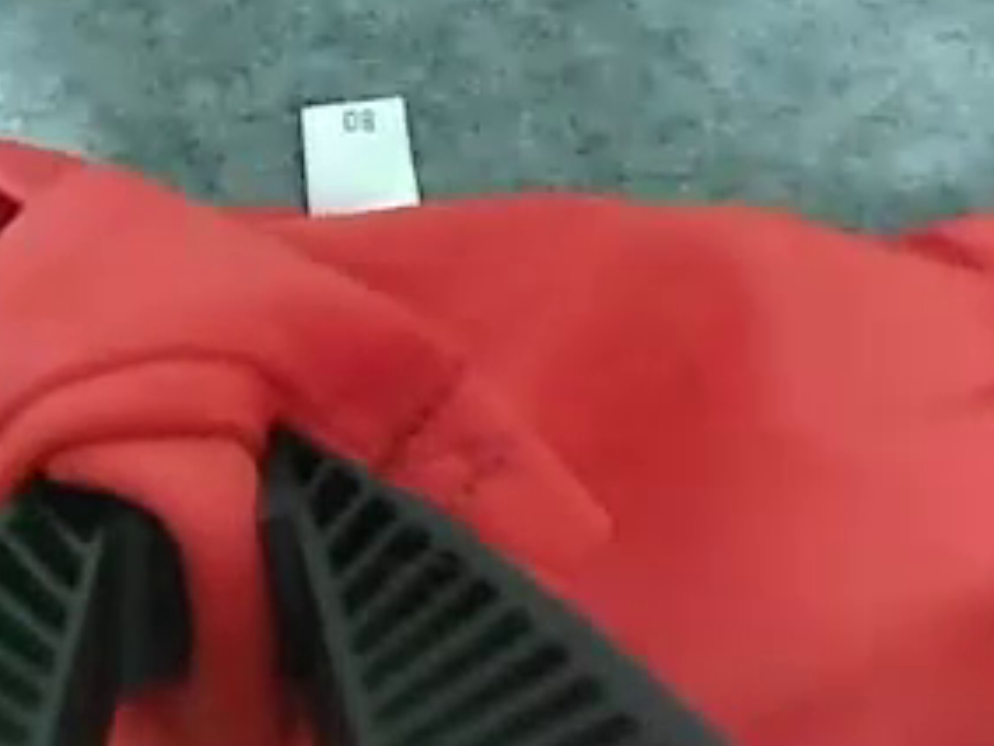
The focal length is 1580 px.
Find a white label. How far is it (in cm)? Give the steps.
Pixel: (355, 138)
Edges: (306, 162), (410, 150)
Apparent span = √((410 - 306)² + (162 - 150)²) = 105 px
Physical span ≈ 1.4 cm
Depth = focal length · physical span / apparent span = 1580 · 1.4 / 105 = 21.1 cm
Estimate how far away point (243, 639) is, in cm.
12.7
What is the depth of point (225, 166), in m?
0.214
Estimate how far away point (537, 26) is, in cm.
21.4
